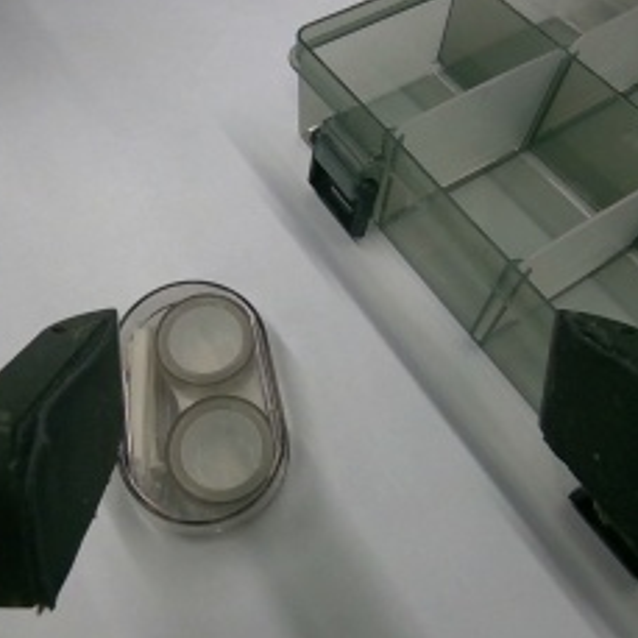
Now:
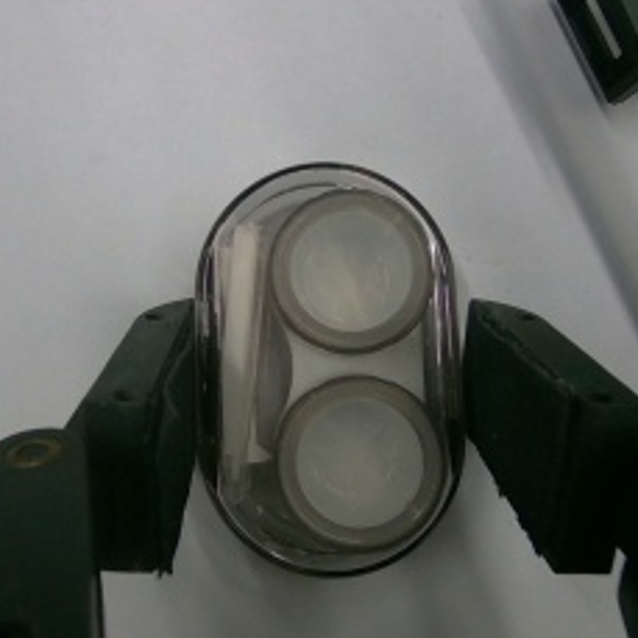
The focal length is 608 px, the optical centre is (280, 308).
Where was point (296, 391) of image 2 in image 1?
[178, 411]
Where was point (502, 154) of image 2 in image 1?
[301, 275]
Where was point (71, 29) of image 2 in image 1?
[27, 241]
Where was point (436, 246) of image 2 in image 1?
[254, 320]
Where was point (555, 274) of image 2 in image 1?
[345, 338]
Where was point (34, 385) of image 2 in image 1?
hidden
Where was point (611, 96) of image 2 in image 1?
[354, 234]
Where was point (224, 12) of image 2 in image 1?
[123, 221]
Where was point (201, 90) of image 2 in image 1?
[112, 265]
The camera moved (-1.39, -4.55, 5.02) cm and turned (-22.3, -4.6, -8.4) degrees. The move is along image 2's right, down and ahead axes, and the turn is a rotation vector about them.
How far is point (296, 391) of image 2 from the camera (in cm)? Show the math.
Same point in image 1: (178, 411)
Lens distortion: small
With the camera's turn undone = (178, 411) rotated by (22.3, 4.6, 8.4) degrees = (231, 159)
Parallax in y = 159 − 391 = -232 px
Pixels from centre = 159 − 308 = -149 px
Depth = (focal length × move down − pixels from centre × move ahead) ÷ parallax = (608 × (-4.55) − (-149) × 5.02) ÷ (-232) = (-2766.4 − (-747.98)) ÷ (-232) = -2018.42 ÷ (-232) = 8.7 cm
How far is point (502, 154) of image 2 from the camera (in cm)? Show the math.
Same point in image 1: (301, 275)
Lens distortion: small
With the camera's turn undone = (301, 275) rotated by (22.3, 4.6, 8.4) degrees = (379, 27)
Parallax in y = 27 − 154 = -127 px
Pixels from centre = 27 − 308 = -281 px
Depth = (focal length × move down − pixels from centre × move ahead) ÷ parallax = (608 × (-4.55) − (-281) × 5.02) ÷ (-127) = (-2766.4 − (-1410.62)) ÷ (-127) = -1355.78 ÷ (-127) = 10.7 cm
